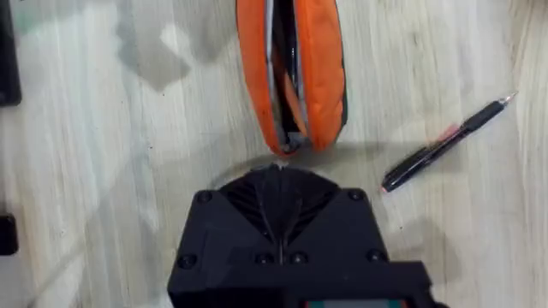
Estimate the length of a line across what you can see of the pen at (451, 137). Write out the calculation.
True span ≈ 14.3 cm
Opposite edges: (381, 188), (508, 96)
Span in the image = √((508 - 381)² + (188 - 96)²) = 157 px
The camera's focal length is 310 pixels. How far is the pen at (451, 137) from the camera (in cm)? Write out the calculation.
Depth = focal length × true span / span in the image = 310 × 14.3 / 157 = 28.2 cm
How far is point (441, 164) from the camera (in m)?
0.298
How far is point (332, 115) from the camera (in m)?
0.249
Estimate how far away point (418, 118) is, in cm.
30.0
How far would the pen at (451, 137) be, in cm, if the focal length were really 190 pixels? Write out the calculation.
Depth = focal length × true span / span in the image = 190 × 14.3 / 157 = 17.3 cm
